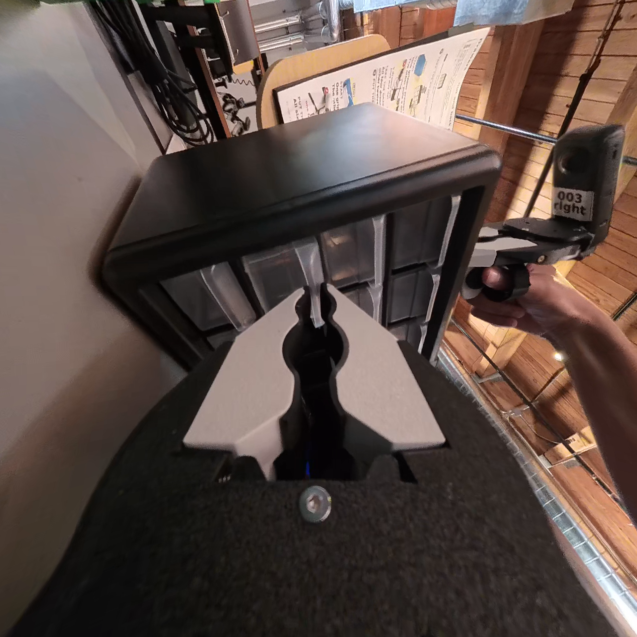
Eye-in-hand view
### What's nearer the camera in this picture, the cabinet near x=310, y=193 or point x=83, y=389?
point x=83, y=389

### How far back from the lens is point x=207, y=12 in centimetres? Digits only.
99.3

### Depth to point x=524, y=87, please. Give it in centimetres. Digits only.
256.3

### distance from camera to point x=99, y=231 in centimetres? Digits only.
14.4

